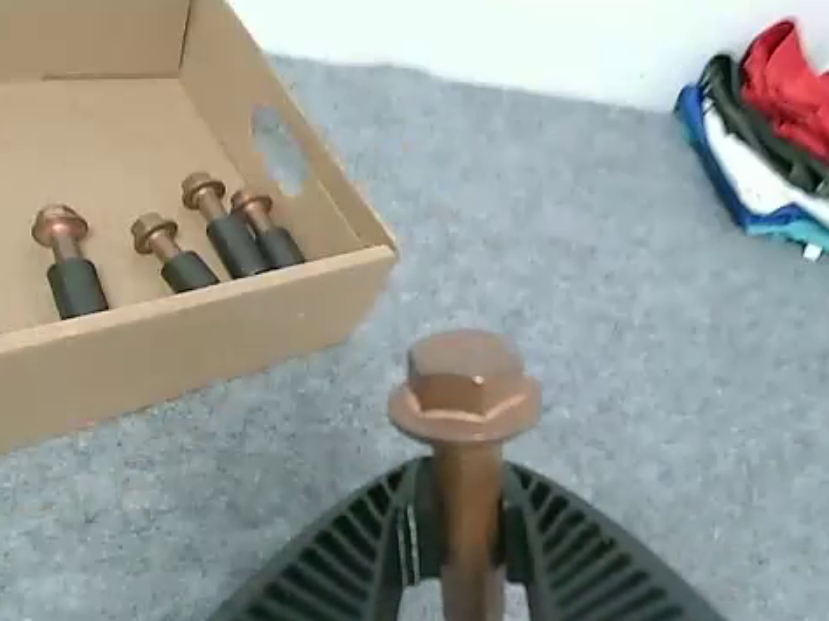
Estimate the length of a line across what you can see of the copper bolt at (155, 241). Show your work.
Real size ~ 2.0 cm
Endpoints: (152, 212), (158, 257)
Apparent size = sqrt((158 - 152)**2 + (257 - 212)**2) = 45 px
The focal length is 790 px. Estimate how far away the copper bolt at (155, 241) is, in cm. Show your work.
Distance = focal length * real size / apparent size = 790 * 2.0 / 45 = 35.1 cm
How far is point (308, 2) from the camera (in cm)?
47.0
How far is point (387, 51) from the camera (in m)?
0.521
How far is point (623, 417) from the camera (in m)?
0.444
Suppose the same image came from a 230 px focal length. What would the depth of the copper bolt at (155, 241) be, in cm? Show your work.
Distance = focal length * real size / apparent size = 230 * 2.0 / 45 = 10.2 cm
